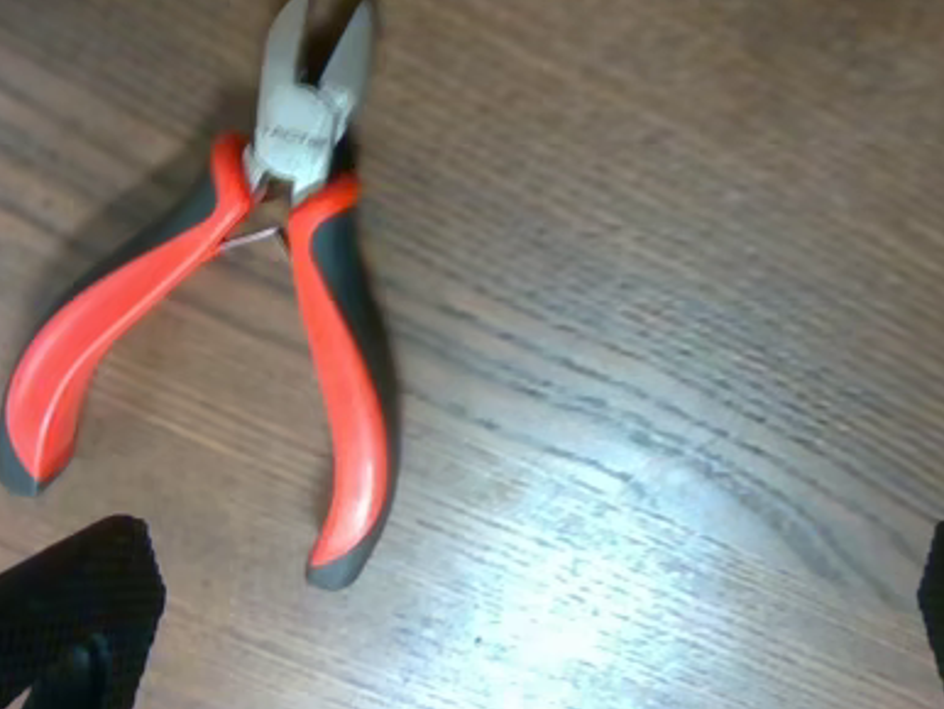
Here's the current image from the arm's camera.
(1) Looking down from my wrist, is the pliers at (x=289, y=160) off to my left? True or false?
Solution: true
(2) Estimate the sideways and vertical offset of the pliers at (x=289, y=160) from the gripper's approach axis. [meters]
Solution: You'd move 0.040 meters to the left and 0.034 meters up.
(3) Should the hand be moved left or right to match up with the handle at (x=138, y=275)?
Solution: From what I can see, left.
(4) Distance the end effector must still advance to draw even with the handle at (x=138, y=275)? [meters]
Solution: Approximately 0.048 meters.
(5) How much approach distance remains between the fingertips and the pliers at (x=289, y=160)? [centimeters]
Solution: 5.1 centimeters.
